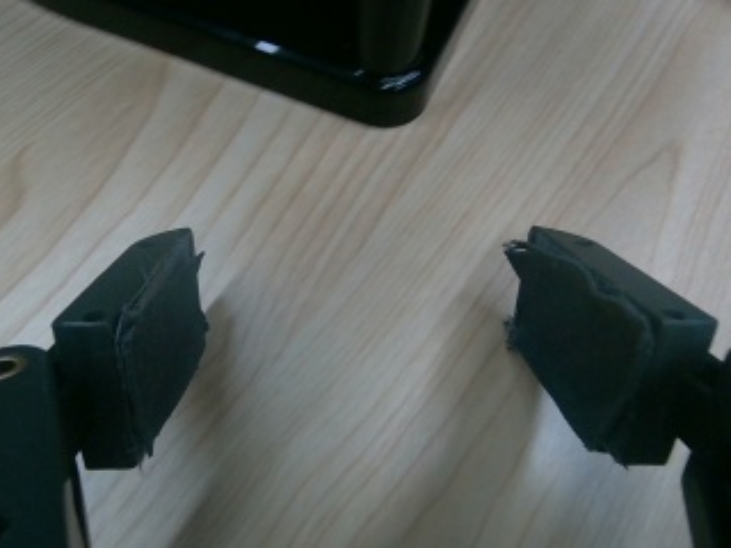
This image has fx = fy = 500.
Estimate how far from the lens the point at 181,129 is.
A) 20.2cm
B) 12.4cm
C) 7.7cm
Answer: B)
Which is at less depth: the point at 414,444 or the point at 99,380?
A) the point at 414,444
B) the point at 99,380
Answer: B)
How far would I have to move to get from the point at 99,380 to the point at 181,129 in a straight line?
A) 8.2cm
B) 3.9cm
Answer: A)
